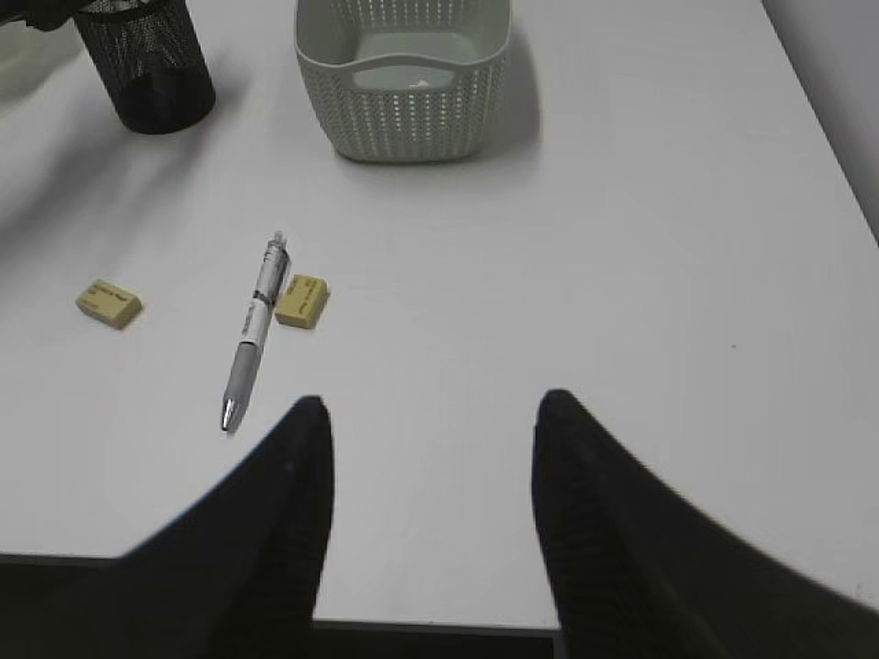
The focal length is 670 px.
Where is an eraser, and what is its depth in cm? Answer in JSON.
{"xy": [111, 305], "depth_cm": 40.7}
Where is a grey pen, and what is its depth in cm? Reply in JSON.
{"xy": [276, 261], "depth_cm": 43.0}
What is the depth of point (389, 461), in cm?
35.3
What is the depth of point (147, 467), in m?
0.35
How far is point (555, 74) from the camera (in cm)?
56.0
